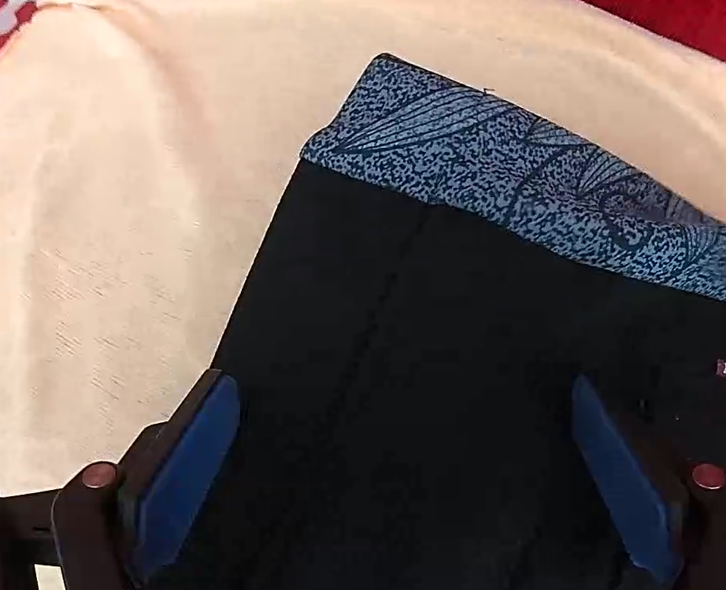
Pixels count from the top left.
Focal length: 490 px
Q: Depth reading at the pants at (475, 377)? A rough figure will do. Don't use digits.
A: Fifteen centimetres.
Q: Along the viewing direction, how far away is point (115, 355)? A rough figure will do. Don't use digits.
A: Twenty centimetres.
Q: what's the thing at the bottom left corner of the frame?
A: It's one of the gripper's fingers, dark with a blue pad.
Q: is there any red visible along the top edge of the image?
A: Yes, in the top corners.
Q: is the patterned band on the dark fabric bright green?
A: No, it's blue with dark markings.
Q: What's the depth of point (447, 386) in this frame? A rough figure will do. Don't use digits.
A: Fifteen centimetres.
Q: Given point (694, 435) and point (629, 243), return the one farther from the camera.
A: Point (629, 243).
